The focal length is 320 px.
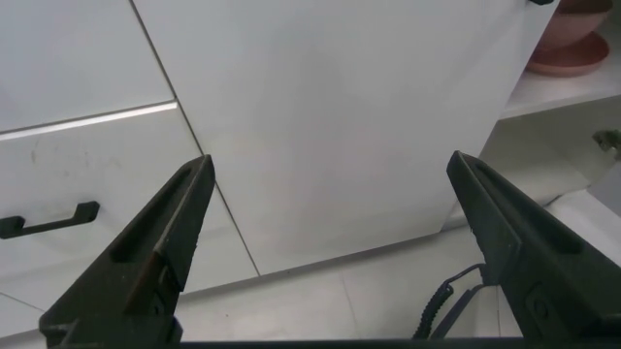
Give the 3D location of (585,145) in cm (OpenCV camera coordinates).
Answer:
(59.7, -7.1, 68.4)

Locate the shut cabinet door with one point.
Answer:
[339, 115]

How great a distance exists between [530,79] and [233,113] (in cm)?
45.6

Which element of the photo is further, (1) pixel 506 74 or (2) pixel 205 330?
(2) pixel 205 330

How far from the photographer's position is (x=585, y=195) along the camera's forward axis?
813mm

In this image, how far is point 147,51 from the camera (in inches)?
9.60

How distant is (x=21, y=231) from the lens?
33.7 cm

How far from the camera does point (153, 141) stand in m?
0.306

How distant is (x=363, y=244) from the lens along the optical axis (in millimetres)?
622

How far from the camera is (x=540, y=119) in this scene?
0.777m

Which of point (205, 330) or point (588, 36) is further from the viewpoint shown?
point (205, 330)

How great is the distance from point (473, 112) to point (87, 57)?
1.324ft

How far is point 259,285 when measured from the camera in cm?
71.2

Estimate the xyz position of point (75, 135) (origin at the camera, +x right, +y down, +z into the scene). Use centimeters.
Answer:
(-21.2, -3.9, 28.1)

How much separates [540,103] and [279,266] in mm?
500

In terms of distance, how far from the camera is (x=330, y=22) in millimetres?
260

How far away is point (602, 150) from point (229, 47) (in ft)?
2.557

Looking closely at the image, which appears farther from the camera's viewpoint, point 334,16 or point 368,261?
point 368,261
